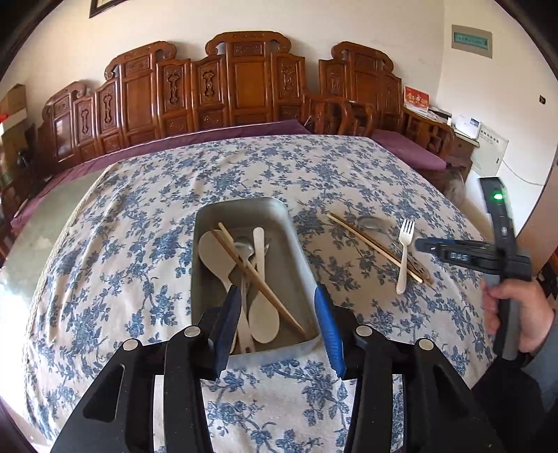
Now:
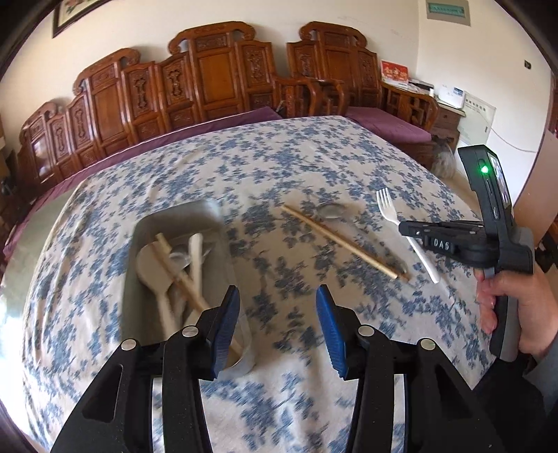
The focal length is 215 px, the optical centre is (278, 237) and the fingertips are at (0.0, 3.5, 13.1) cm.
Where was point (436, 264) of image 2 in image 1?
[451, 274]
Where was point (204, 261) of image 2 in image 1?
[266, 253]
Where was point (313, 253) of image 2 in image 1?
[358, 256]
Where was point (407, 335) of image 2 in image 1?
[431, 327]
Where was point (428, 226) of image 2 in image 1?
[444, 243]
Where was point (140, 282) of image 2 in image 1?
[204, 266]
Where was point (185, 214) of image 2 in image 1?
[250, 208]
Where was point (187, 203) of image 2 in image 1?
[245, 199]
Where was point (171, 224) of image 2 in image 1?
[233, 215]
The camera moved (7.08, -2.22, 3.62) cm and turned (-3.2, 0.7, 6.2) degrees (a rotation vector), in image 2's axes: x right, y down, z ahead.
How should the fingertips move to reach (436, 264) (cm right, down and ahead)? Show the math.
Match in image 1: (451, 274)
Lens distortion: large, but it mostly cancels out here
Without the rotation = (451, 274) rotated by (3.2, -0.7, -6.2) degrees = (448, 243)
Shift in y = 243 - 264 = -21 px
Pixels from centre = 243 - 237 = 6 px
Depth = (focal length * move down - pixels from centre * move ahead) / shift = (215 * (-2.22) - 6 * 3.62) / (-21) = (-477.3 - 21.72) / (-21) = -499.02 / (-21) = 23.8 cm
Right of the camera ≈ 21.8 cm
Down from the camera ≈ 3.8 cm
Offset = (right, down, depth) - fingertips = (21.8, 3.8, 23.8) - (0.0, 3.5, 13.1) = (21.8, 0.3, 10.7) cm
Would the fingertips close on that exact spot? no
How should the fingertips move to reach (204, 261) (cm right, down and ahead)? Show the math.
Match in image 1: (266, 253)
Lens distortion: small
Without the rotation = (266, 253) rotated by (3.2, -0.7, -6.2) degrees = (265, 242)
Shift in x = 265 - 204 = 61 px
Pixels from centre = 265 - 278 = -13 px
Depth = (focal length * move right - pixels from centre * move ahead) / shift = (215 * 7.08 - (-13) * 3.62) / 61 = (1522.2 - (-47.06)) / 61 = 1569.26 / 61 = 25.7 cm
Right of the camera ≈ -9.4 cm
Down from the camera ≈ 3.1 cm
Offset = (right, down, depth) - fingertips = (-9.4, 3.1, 25.7) - (0.0, 3.5, 13.1) = (-9.4, -0.4, 12.6) cm
Would the fingertips close on that exact spot? no
